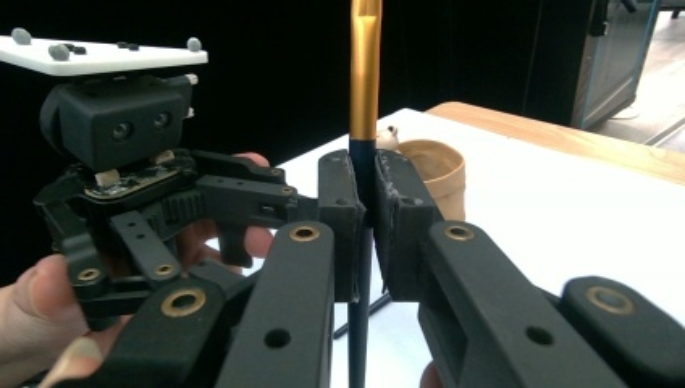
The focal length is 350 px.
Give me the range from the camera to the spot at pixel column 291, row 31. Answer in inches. 34.4 inches
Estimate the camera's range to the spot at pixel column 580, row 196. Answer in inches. 13.3 inches
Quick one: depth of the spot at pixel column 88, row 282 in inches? 4.4 inches
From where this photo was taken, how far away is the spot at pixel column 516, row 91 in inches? 52.2 inches
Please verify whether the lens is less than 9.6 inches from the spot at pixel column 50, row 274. Yes
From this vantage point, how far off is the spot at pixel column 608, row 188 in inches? 13.4 inches
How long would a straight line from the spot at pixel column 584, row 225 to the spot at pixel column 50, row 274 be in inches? 14.6 inches
